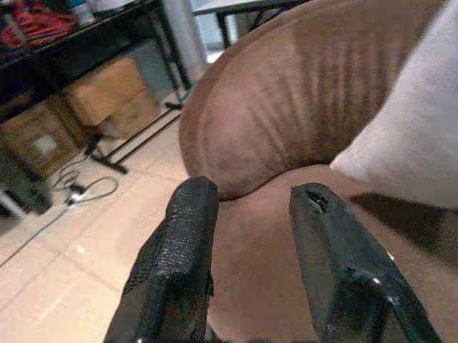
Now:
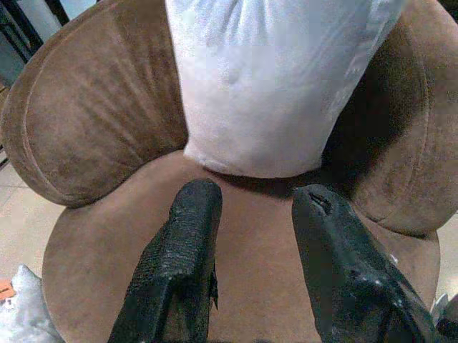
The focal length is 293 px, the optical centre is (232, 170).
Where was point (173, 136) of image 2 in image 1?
[321, 150]
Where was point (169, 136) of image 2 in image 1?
[316, 149]
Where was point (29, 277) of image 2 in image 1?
hidden
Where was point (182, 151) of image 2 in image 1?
[326, 165]
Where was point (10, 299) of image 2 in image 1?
hidden
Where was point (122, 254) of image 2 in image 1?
[272, 253]
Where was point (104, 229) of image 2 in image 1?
[251, 226]
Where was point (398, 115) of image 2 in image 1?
out of view
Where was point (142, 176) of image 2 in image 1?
[284, 183]
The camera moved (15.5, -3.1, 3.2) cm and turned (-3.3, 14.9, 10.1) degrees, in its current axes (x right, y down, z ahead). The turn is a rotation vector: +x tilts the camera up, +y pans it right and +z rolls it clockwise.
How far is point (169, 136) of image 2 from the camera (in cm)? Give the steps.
Same point in image 1: (316, 149)
Lens distortion: small
Without the rotation = (316, 149) rotated by (3.3, -14.9, -10.1) degrees = (232, 126)
Parallax in x = 232 - 169 = 63 px
Pixels from centre = 232 - 232 = 0 px
Depth = (focal length * move right - pixels from centre * move ahead) / parallax = (293 * 15.5 - 0 * 3.2) / 63 = (4541.5 - 0) / 63 = 4541.5 / 63 = 72.1 cm
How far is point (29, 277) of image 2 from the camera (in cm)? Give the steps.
Same point in image 1: hidden, so can't triangulate
Depth by eye ≈ 61.0 cm
